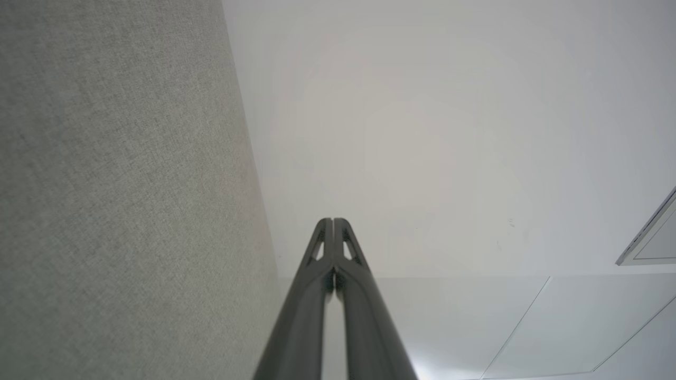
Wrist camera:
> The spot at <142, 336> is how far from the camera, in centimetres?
Approx. 16.7 centimetres.
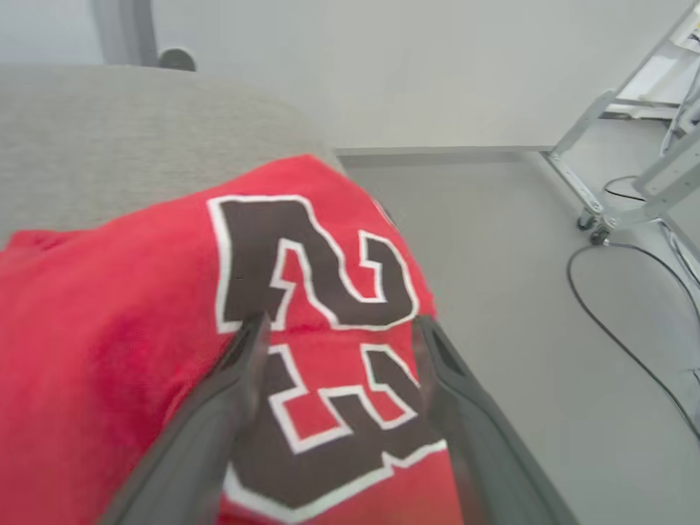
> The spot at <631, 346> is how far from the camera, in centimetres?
Approx. 56.9 centimetres.
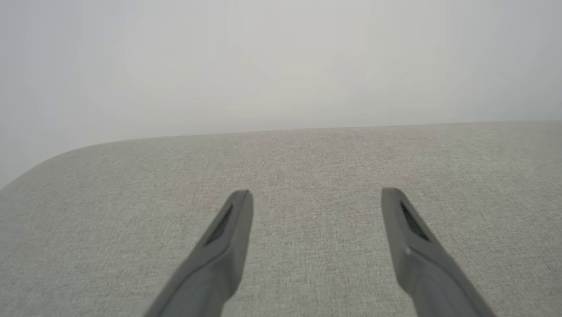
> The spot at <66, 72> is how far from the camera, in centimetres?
Approx. 56.9 centimetres.
